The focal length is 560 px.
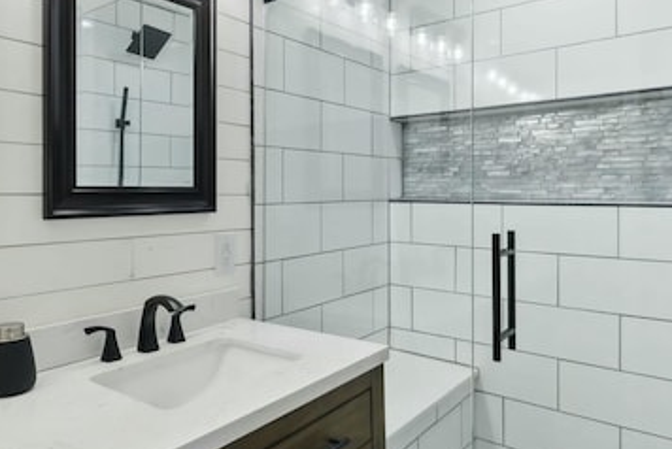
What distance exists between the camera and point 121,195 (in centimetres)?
147

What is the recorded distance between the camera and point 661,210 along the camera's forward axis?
2.00 meters

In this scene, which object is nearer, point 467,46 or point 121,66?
point 121,66

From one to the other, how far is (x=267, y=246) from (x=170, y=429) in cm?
105

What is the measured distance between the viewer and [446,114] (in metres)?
2.30

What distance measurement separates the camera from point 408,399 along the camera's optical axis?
2167mm

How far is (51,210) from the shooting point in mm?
1284

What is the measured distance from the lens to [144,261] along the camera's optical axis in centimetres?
156

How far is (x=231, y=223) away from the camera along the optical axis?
1879mm

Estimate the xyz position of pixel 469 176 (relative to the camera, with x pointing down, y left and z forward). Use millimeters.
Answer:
(-198, -505, 2266)

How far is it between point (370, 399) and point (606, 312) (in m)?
1.05

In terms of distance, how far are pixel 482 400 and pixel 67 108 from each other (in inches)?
75.1

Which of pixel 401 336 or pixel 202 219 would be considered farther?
pixel 401 336

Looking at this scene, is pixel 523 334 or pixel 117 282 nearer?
pixel 117 282

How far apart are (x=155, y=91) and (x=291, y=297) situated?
0.92 meters

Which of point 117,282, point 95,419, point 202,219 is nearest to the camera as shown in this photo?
point 95,419

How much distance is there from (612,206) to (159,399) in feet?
5.29

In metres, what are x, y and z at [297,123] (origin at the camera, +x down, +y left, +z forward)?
(-0.39, 0.15, 2.11)

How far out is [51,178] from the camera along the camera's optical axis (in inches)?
50.3

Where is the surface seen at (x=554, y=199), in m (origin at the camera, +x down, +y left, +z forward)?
(-0.11, -0.78, 2.16)

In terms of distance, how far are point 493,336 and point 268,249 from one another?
0.93 metres

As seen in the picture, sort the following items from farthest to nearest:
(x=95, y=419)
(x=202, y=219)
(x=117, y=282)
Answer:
(x=202, y=219)
(x=117, y=282)
(x=95, y=419)

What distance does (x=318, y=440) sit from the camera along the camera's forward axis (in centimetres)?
133
